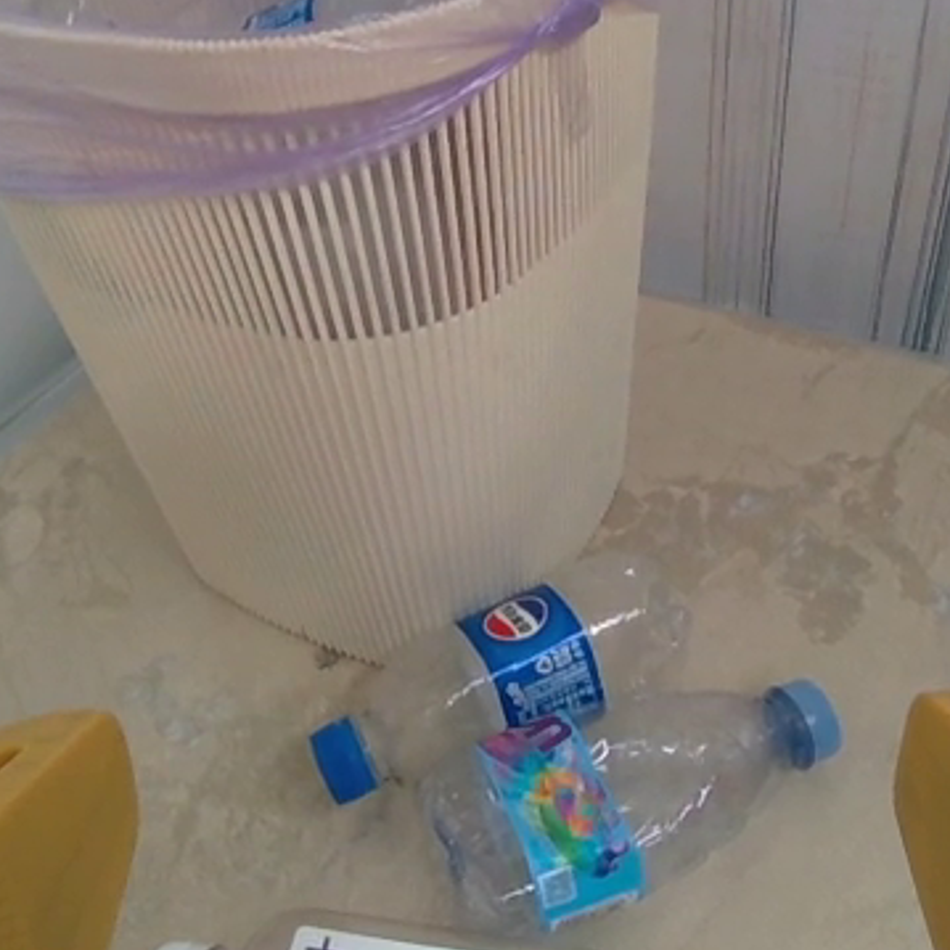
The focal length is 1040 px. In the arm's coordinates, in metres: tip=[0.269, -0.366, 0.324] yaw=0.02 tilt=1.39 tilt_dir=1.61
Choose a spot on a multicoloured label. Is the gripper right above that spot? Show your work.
Multicoloured label: at (562, 816)
Where the gripper would land: below the image
Error right in the image ≈ -0.002 m
Error up in the image ≈ 0.140 m
Image right, in the arm's axes = (cos(yaw), sin(yaw)) = (cos(0.02), sin(0.02)) = (1.000, 0.020)
Image up, in the arm's axes = (-sin(yaw), cos(yaw)) = (-0.020, 1.000)
Move = error right × image right + error up × image up = -0.002 × (1.000, 0.020) + 0.140 × (-0.020, 1.000) = (-0.005, 0.140) m
Goal = tip + move = (0.269, -0.366) + (-0.005, 0.140) = (0.264, -0.226) m
Length of the move = √((-0.005)² + 0.140²) = 0.140 m
Lined up (within 0.02 m)? 0.140 ≥ 0.02, so no
